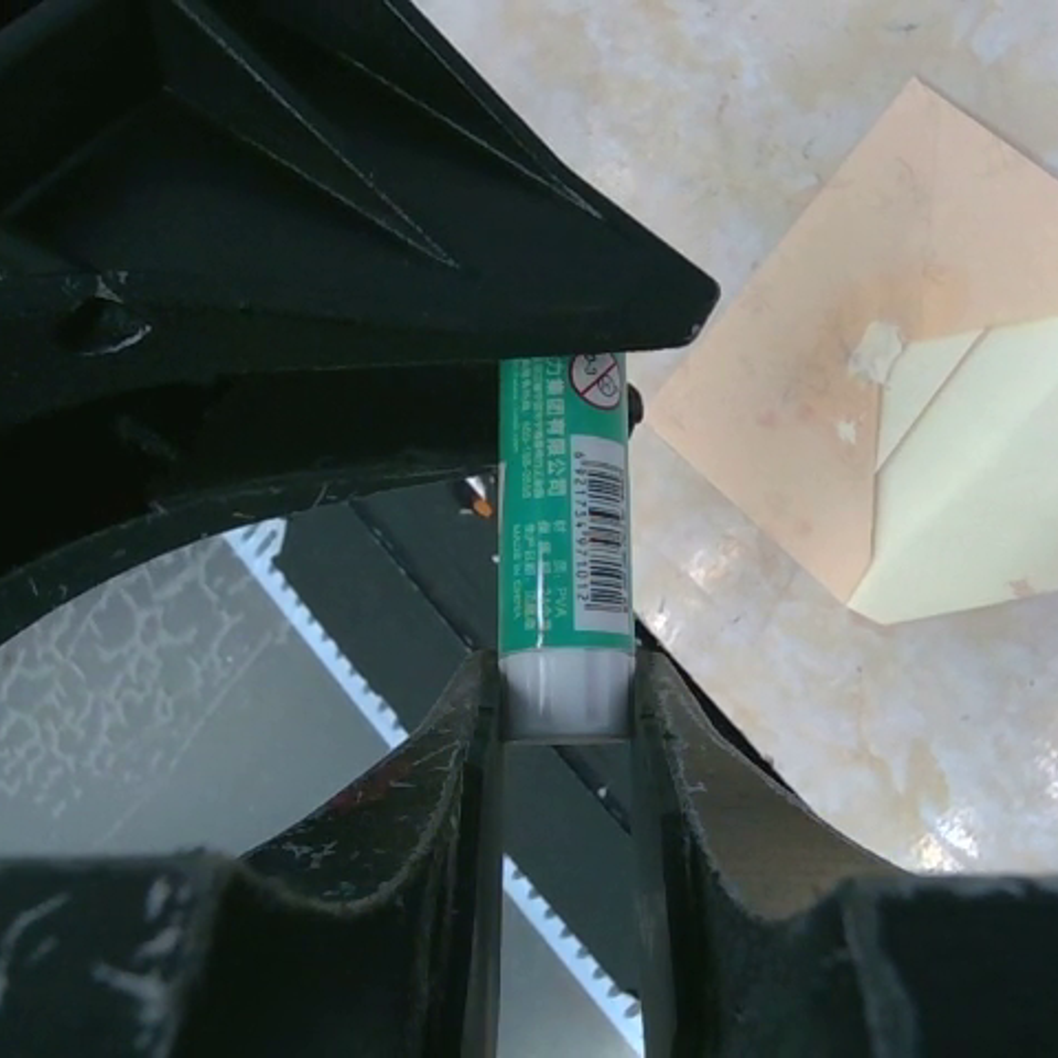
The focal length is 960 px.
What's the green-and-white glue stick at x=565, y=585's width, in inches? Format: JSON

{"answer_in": 0.7}

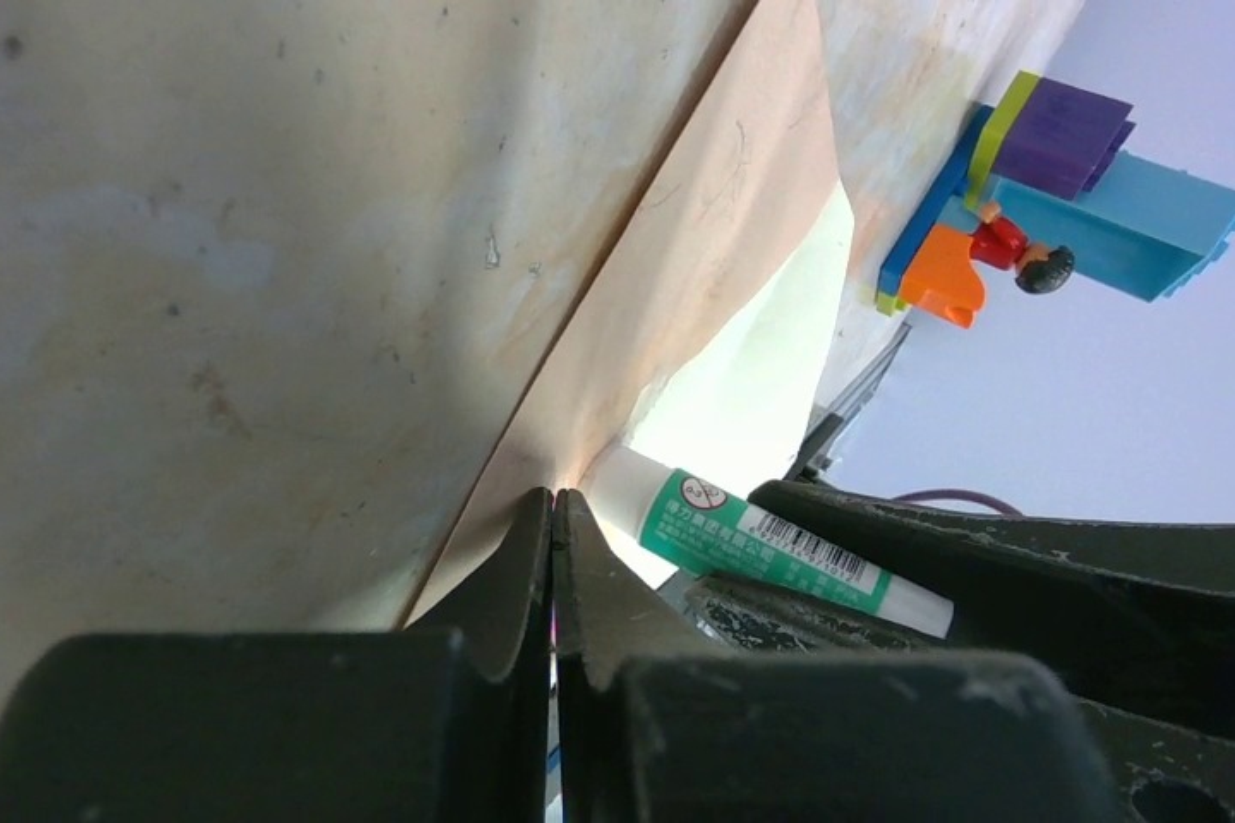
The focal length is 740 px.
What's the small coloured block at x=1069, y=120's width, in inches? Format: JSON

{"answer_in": 1.6}

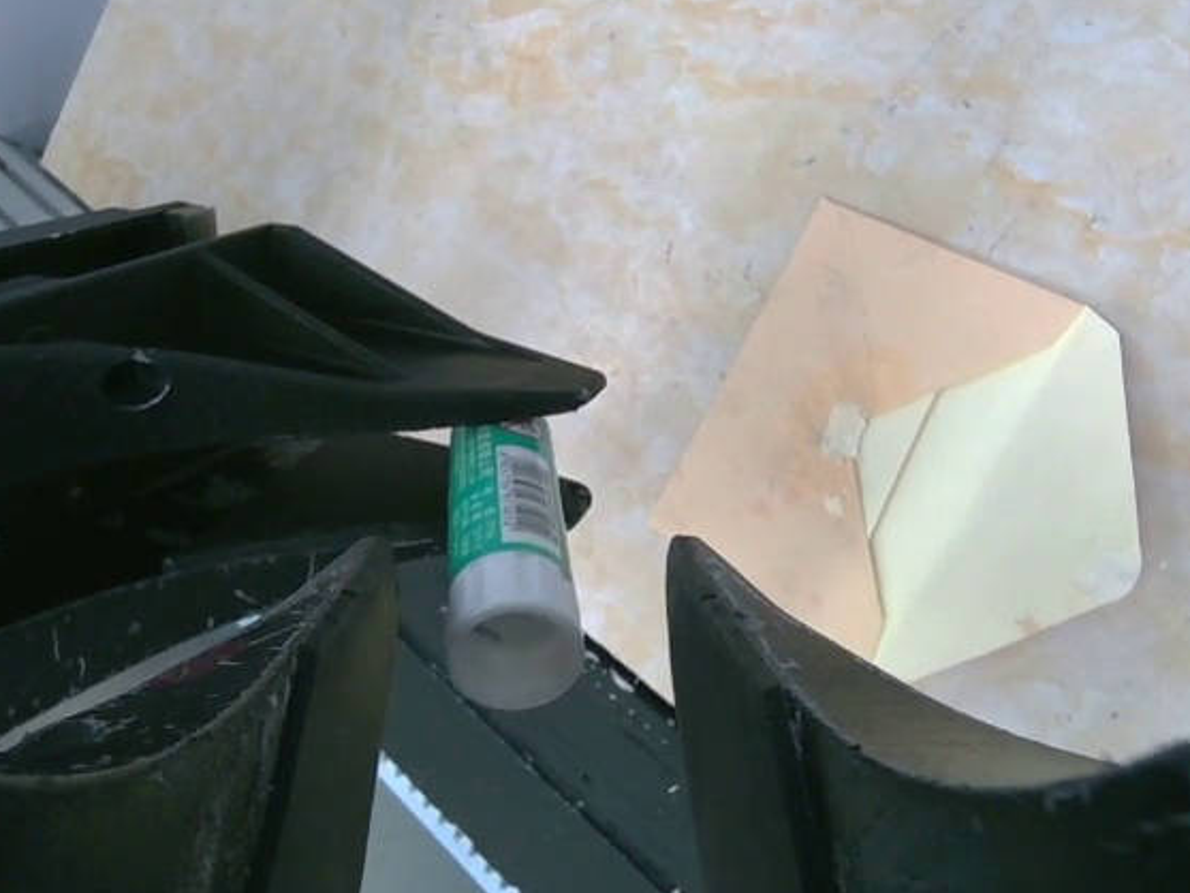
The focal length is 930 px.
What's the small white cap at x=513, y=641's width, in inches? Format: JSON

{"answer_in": 0.7}

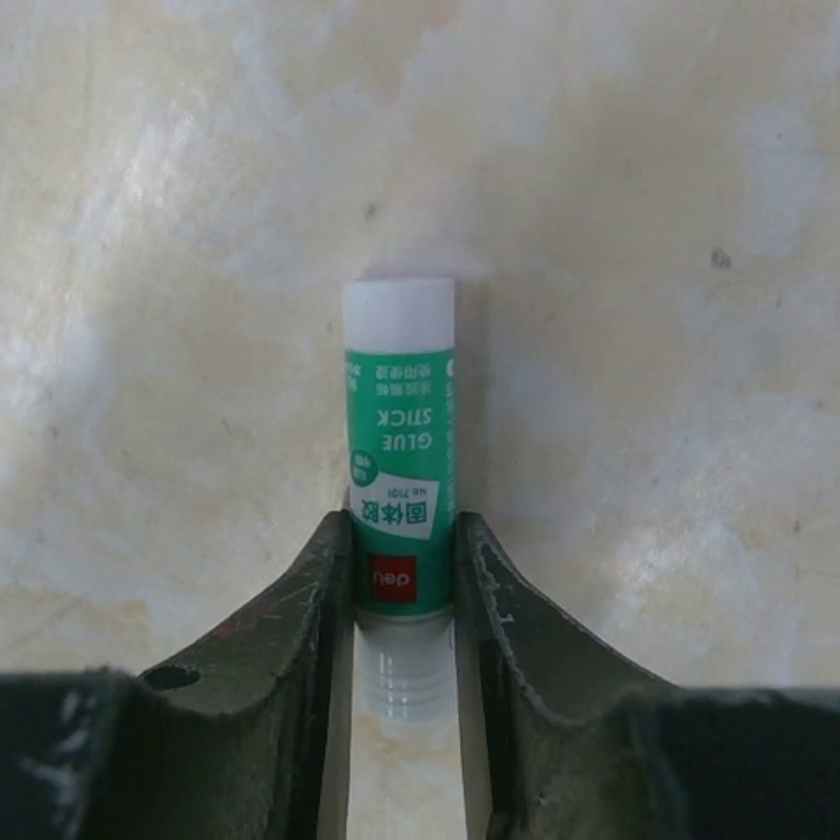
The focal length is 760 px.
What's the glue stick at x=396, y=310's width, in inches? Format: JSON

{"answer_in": 0.7}

